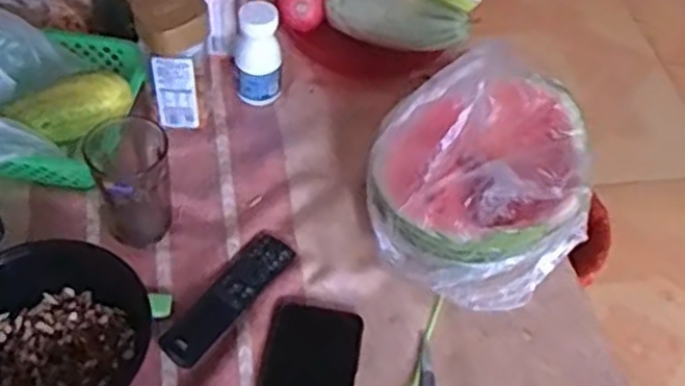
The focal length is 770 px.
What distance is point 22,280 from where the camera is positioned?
0.621 metres

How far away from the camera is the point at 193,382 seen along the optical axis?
2.049 feet

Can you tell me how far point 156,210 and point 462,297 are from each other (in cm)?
27.7

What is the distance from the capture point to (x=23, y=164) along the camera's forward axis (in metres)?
0.699

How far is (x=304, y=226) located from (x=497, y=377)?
0.711 ft

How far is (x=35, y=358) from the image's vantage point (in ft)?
1.976

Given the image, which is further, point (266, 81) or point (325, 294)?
point (266, 81)

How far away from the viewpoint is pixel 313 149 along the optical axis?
788 mm

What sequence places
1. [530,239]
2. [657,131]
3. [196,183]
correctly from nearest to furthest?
[530,239]
[196,183]
[657,131]

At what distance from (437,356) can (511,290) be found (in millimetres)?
84

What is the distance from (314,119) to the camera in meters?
0.819

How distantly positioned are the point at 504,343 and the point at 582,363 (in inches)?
2.47

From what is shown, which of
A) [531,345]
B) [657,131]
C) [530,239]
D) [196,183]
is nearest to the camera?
[530,239]

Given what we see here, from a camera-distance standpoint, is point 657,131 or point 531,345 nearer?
point 531,345

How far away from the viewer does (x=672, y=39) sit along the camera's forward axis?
5.283 feet

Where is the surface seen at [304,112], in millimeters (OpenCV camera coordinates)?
(-42, -86, 822)

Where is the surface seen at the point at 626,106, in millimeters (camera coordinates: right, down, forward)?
(513, -158, 1469)

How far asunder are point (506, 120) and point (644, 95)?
960mm

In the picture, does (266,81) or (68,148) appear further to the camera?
(266,81)

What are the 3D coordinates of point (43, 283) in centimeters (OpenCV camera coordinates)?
(-25.5, 7.7, 63.3)

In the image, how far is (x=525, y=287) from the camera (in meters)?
0.653

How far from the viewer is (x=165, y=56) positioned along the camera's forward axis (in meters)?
0.721

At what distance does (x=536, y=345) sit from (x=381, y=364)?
13.4 cm
